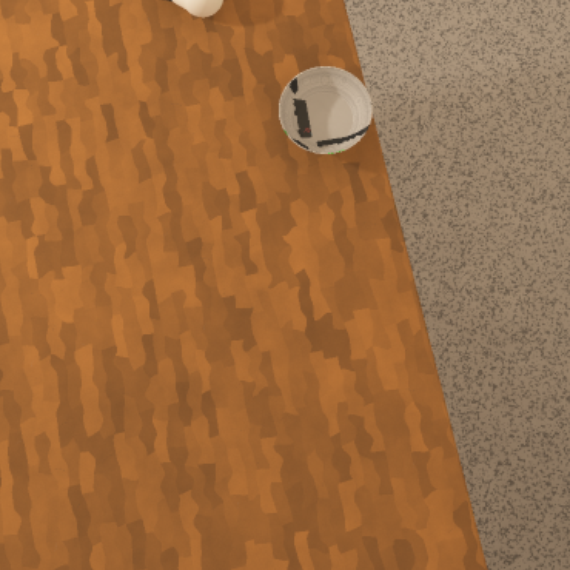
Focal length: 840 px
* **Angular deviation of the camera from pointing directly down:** 10 deg
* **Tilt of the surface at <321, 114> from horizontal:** 0 deg
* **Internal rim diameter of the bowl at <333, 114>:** 0.09m
